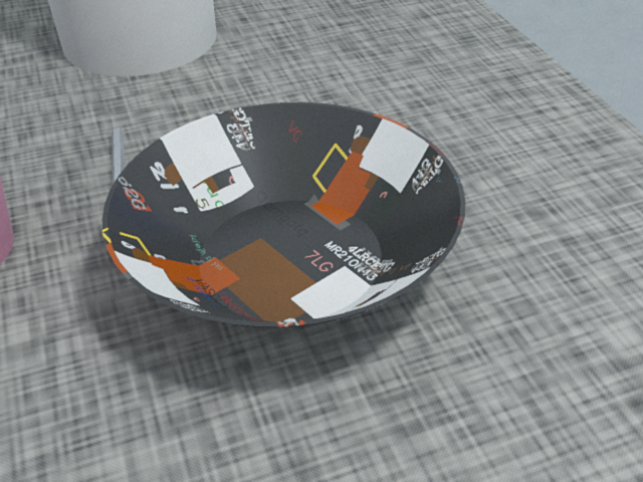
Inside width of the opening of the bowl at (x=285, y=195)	5 inches
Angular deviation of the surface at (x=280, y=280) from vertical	90 degrees
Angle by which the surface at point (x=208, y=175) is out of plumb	44 degrees
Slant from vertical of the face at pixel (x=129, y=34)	1 degree
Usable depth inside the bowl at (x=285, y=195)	1 inch
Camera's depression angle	41 degrees
